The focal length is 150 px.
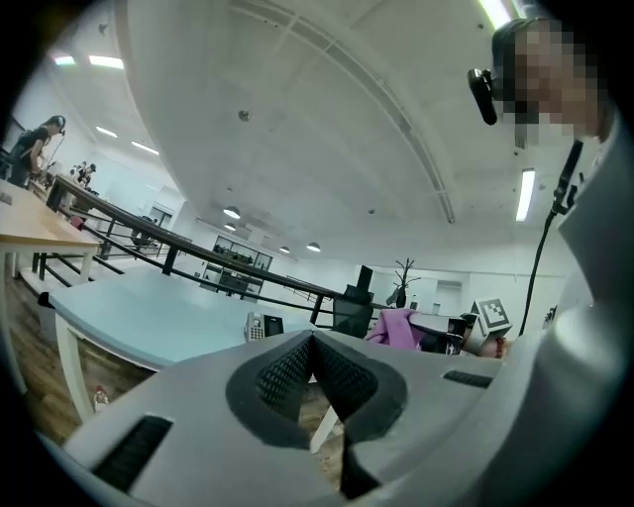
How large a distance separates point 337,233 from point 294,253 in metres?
2.536

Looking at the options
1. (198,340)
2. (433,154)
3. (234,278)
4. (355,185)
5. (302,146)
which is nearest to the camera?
(198,340)

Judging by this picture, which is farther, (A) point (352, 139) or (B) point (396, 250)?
(B) point (396, 250)

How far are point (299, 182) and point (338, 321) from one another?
3.618 meters

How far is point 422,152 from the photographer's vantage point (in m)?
1.938

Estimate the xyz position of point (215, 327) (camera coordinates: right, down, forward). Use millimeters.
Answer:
(-409, 301, 494)

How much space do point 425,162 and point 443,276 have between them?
414.1 cm

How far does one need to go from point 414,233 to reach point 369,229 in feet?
4.826

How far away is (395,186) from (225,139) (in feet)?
13.718

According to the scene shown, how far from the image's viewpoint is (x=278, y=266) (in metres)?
7.162

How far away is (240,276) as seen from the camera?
7.379m

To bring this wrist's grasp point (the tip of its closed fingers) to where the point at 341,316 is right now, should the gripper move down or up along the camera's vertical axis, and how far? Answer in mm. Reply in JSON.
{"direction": "down", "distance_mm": 629}

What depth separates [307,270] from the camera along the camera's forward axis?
267.41 inches

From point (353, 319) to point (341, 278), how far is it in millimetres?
4372

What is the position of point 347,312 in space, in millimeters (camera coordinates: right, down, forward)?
(322, 654, 1543)

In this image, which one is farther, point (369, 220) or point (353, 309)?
point (369, 220)

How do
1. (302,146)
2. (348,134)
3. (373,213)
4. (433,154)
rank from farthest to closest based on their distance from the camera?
(373,213), (302,146), (348,134), (433,154)

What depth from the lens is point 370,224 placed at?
15.876 ft

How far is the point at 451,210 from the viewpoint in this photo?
2.786 metres

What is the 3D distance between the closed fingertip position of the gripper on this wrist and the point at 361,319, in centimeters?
167.8

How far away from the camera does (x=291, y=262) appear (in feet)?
23.764

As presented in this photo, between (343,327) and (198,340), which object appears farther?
(343,327)

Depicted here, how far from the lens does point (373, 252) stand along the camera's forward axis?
4.699m

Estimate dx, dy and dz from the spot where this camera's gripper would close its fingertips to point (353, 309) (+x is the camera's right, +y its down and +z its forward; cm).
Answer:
(38.6, 58.0, 146.3)

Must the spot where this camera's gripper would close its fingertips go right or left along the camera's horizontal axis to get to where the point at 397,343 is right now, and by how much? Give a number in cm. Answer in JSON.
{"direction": "right", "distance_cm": 13.3}

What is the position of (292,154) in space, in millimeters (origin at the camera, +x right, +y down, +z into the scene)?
(-564, -2220, 3017)

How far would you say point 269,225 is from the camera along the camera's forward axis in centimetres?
660.1
